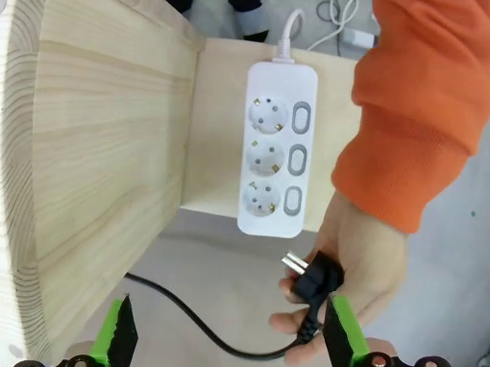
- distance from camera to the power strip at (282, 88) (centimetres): 32.0
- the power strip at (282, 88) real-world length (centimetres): 17.6
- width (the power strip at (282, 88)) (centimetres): 6.8
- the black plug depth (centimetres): 25.1
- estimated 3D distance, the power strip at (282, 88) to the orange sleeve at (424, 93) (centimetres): 16.0
